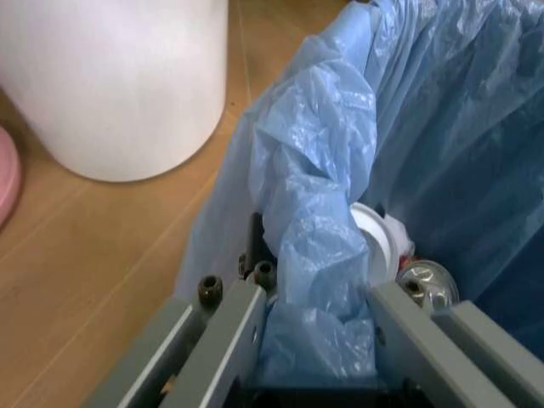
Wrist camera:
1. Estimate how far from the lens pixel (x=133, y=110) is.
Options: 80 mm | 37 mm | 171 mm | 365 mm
365 mm
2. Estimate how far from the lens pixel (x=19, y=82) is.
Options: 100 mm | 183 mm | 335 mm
335 mm
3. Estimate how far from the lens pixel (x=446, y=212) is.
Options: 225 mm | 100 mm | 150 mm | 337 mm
225 mm
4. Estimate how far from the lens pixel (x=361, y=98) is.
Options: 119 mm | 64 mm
119 mm
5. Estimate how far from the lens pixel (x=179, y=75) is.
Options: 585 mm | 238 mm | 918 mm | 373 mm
373 mm
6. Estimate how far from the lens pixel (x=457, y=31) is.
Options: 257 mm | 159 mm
159 mm
